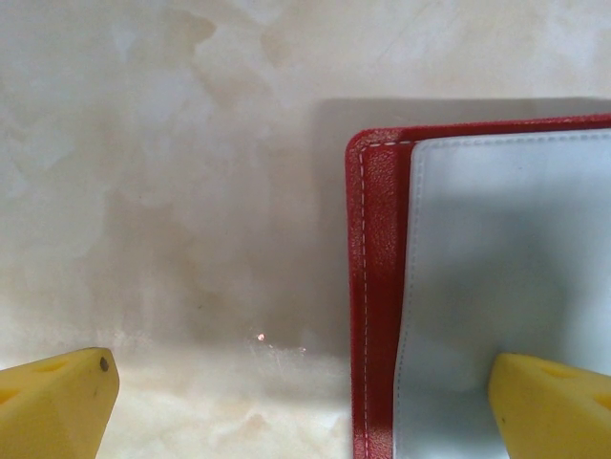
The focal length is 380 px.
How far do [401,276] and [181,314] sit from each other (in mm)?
62

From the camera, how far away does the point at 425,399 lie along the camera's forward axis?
3.87 inches

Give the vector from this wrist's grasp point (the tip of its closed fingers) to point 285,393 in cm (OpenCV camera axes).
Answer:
(-0.5, 1.2, 1.3)

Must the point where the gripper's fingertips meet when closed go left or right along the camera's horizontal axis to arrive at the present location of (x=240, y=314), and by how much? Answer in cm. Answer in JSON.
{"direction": "left", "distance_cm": 1.7}

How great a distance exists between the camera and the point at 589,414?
0.064 m

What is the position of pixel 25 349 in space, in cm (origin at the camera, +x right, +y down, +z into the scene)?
(-8.7, 3.7, 11.7)

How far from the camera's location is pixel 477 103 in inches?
3.36

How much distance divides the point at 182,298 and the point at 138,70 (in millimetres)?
62

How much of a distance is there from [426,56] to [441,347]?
0.228ft

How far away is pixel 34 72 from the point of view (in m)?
0.099

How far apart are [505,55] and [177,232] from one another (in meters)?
0.091

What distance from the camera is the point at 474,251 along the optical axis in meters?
0.086

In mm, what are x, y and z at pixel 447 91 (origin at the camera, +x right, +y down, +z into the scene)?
(34, -32, 86)

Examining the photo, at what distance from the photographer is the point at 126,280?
10.7cm

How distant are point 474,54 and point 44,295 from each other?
0.134m

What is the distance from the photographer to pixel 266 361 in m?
0.106

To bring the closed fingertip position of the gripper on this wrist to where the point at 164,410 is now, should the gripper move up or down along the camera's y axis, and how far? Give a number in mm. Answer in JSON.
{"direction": "down", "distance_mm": 20}

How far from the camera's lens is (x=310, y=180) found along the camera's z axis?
0.309ft

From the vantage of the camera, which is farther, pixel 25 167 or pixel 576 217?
pixel 25 167

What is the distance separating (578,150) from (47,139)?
0.131 m

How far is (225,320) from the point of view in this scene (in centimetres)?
10.5

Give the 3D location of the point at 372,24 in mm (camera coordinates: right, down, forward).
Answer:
(17, -48, 85)

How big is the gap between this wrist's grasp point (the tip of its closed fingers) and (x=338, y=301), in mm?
20

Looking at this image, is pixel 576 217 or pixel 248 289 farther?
pixel 248 289
